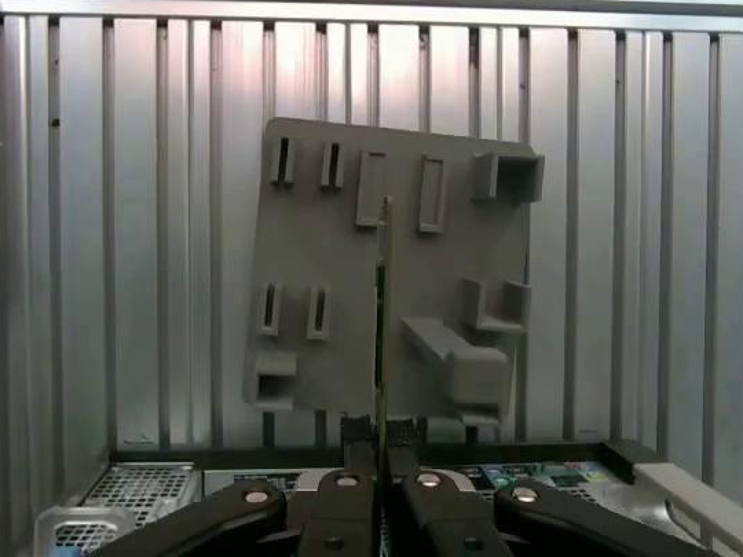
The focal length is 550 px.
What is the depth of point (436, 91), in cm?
42.0
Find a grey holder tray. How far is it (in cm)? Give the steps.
Location: (461, 191)
Edge pixels: (254, 262), (528, 287)
Apparent span = √((528 − 254)² + (287 − 262)²) = 275 px
Real span ≈ 20.0 cm
Distance from the camera = focal length × real span ÷ apparent span = 550 × 20.0 ÷ 275 = 40.0 cm
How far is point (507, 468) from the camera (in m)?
0.40
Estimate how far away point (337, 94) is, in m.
0.41
